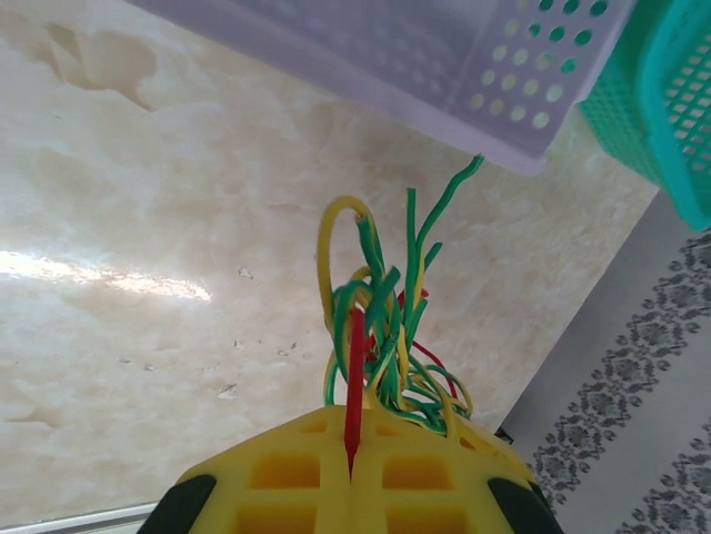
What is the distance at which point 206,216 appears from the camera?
0.774 ft

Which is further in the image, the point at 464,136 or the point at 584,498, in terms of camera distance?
the point at 584,498

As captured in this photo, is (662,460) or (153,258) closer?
(153,258)

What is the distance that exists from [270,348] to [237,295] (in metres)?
0.056

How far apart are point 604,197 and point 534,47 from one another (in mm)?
285

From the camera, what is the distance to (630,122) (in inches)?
11.39

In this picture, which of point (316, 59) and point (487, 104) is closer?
point (316, 59)

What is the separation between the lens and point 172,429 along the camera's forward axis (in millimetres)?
297

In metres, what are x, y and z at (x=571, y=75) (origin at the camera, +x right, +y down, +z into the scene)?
(0.118, -0.103, 0.228)

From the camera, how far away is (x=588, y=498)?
0.600 metres

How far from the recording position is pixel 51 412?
0.795 ft

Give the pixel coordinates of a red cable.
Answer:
[356,377]

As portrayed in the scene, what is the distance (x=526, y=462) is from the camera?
66.9 cm

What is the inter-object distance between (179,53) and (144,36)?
15 mm

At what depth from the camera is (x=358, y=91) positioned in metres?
0.154

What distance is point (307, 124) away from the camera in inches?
9.51

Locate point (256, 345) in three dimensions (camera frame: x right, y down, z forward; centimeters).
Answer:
(-6.3, 5.1, 30.0)

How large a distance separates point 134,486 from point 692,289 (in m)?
0.658
